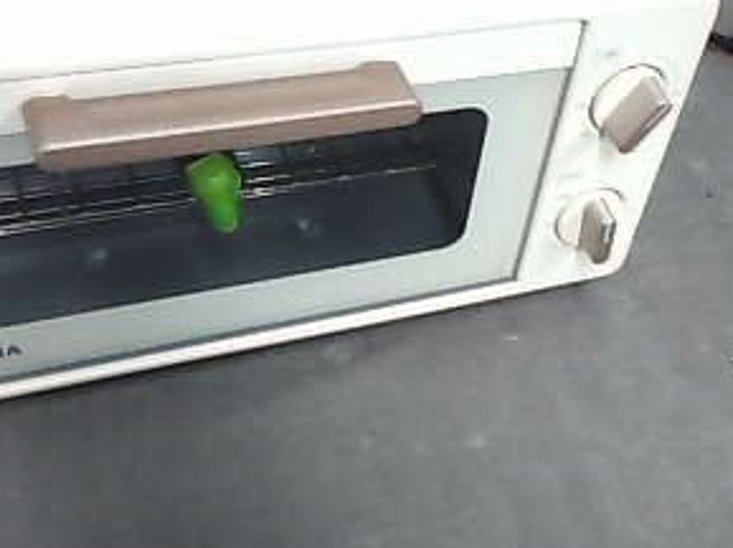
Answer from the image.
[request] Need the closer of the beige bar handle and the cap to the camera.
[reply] The beige bar handle.
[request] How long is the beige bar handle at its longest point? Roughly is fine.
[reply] 0.13 m.
